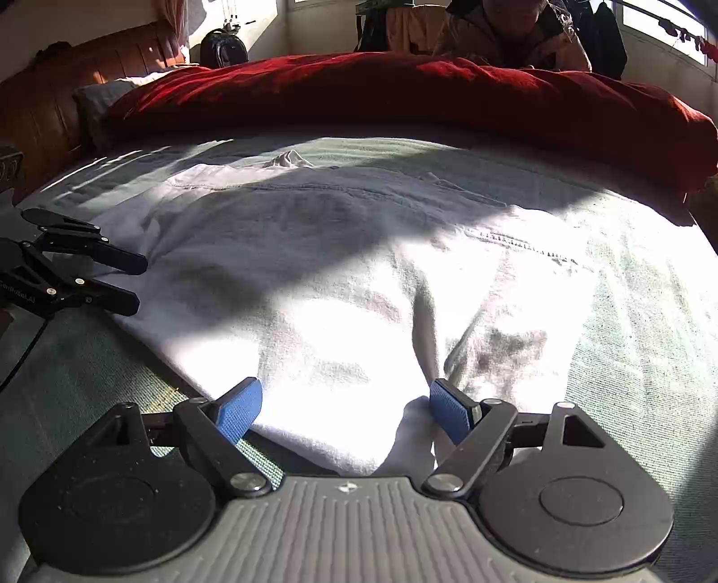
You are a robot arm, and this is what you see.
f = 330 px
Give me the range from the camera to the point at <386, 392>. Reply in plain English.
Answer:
The camera is 5.9 inches from the point at <386, 392>.
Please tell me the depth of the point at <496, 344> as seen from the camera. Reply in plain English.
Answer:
Its depth is about 6.1 inches.
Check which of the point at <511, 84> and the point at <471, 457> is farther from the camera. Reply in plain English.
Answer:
the point at <511, 84>
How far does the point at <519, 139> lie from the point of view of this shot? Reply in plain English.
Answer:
Roughly 16.5 inches from the viewpoint.
